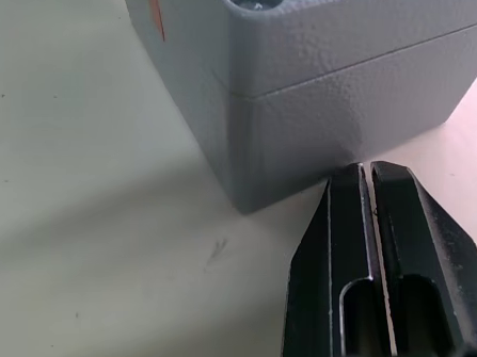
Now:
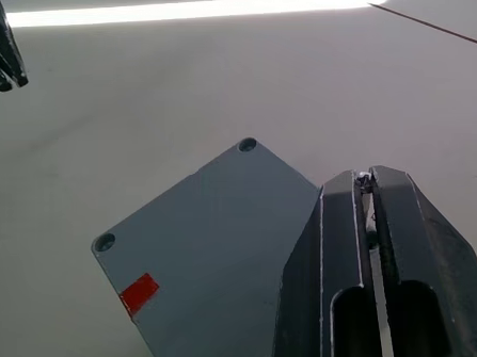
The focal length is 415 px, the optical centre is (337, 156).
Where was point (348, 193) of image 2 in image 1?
on the gripper
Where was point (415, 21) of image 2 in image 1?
out of view
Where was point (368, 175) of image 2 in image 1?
on the gripper
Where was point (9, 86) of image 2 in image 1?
out of view
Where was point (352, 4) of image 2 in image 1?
out of view
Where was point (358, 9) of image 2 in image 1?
out of view
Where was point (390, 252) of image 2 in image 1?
on the gripper
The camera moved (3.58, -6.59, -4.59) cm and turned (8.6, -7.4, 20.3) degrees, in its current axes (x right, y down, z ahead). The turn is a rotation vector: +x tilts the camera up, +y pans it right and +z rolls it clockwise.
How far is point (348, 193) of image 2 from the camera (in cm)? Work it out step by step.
Same point in image 1: it moves with the camera, so can't triangulate
Estimated depth: about 8.8 cm
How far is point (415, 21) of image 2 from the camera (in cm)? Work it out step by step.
Same point in image 1: out of view, so can't triangulate
Estimated depth: about 30.6 cm
